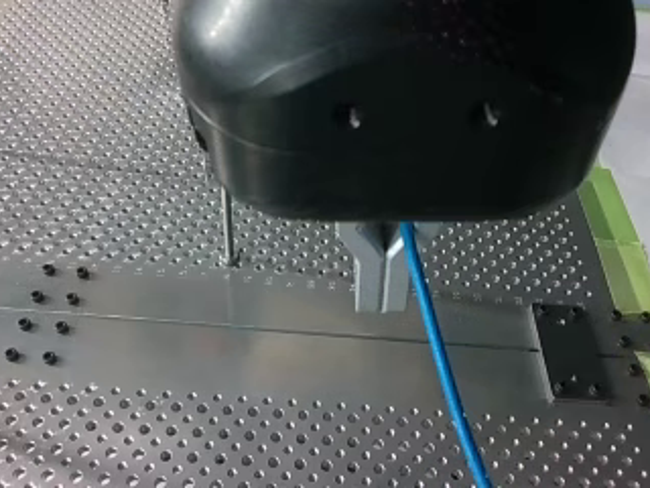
Question: Say the depth of the point at (577, 367). Report lengths in millimeters. A rough figure will do. Number only.
Answer: 540

Question: Give the depth of the point at (642, 377) relative to the camera. Report lengths in millimeters. A rough figure will do. Number only.
Answer: 549

Question: the depth at the point at (108, 118)? Report lengths in millimeters. A rough figure will do. Number only.
Answer: 722

Question: distance from camera to the point at (523, 358)? Report lengths in millimeters. A rough figure will do. Number only.
Answer: 544

Question: For the log: distance between the point at (108, 118) and the point at (642, 377)? Report lengths in millimeters. A rough figure will do. Number only.
Answer: 620

Question: Determine whether the point at (171, 210) is located at a distance greater than 800 millimetres from the camera.
Answer: no

Question: The point at (196, 277) is how far from the camera? Report lengths in millimeters. A rough figure will do. Number only.
Answer: 579

